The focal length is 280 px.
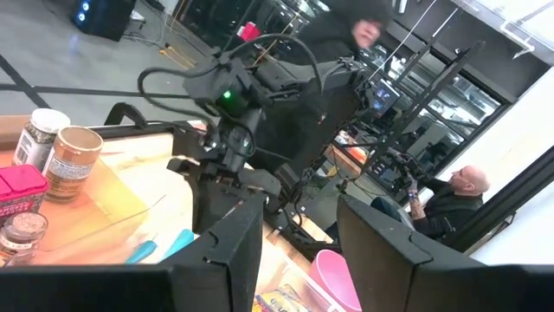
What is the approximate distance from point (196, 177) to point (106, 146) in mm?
334

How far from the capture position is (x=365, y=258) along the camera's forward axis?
0.081 meters

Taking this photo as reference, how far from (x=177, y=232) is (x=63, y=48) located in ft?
9.703

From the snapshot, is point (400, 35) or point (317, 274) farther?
point (400, 35)

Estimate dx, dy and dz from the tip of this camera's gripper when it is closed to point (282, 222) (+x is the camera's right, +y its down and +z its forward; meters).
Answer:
(0.000, 0.152, 0.646)

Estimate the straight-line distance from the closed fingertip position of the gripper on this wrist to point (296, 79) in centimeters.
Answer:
34.2

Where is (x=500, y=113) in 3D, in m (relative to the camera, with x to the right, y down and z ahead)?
(2.896, -0.583, 3.613)

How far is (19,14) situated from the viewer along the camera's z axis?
2.568 m

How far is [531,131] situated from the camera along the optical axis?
10.921 feet

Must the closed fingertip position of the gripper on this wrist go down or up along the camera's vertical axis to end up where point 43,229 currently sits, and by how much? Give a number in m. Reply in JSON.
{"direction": "down", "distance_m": 0.068}

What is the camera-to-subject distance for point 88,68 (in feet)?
8.477

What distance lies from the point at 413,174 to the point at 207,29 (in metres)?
4.644

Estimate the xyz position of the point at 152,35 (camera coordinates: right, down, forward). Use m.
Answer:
(-2.013, -1.974, 4.445)

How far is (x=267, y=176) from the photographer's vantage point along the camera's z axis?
35.4cm

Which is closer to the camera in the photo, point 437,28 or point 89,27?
point 89,27

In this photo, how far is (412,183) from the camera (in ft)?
6.630

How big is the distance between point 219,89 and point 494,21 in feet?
14.159

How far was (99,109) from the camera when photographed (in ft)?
7.200

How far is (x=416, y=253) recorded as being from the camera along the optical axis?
0.063 metres

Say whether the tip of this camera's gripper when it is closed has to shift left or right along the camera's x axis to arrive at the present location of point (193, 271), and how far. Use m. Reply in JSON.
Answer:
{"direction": "left", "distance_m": 0.022}

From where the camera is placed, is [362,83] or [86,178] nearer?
[86,178]

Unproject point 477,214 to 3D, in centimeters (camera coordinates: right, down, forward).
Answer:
(42.7, 12.0, 59.6)

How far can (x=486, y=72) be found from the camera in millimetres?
3640

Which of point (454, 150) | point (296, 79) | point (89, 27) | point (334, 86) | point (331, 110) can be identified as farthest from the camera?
point (454, 150)

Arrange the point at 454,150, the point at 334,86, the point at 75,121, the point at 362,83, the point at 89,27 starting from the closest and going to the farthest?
the point at 334,86 < the point at 362,83 < the point at 75,121 < the point at 89,27 < the point at 454,150

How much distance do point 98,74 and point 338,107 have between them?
9.123 ft

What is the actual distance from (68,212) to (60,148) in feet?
0.362
